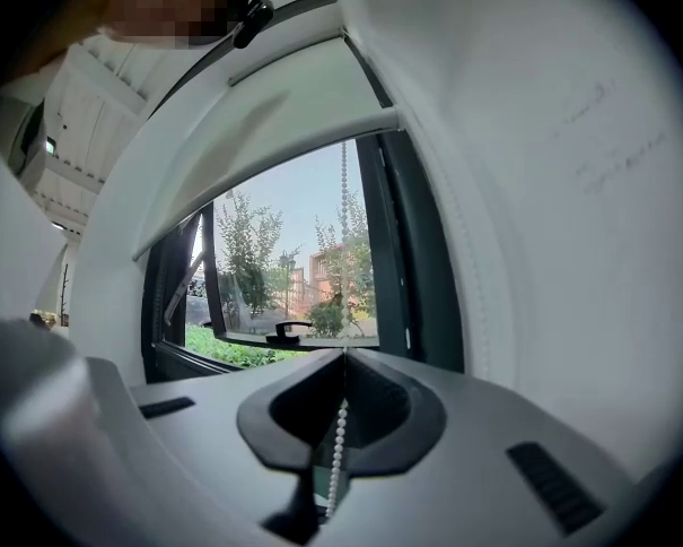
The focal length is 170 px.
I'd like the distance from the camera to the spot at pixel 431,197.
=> About 0.159 m.
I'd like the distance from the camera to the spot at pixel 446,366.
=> About 0.127 m.
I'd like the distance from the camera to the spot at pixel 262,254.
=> About 0.521 m.
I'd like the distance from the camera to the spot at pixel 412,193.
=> About 0.167 m.
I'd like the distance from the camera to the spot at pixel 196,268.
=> About 0.550 m.
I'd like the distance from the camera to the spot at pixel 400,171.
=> About 0.177 m.
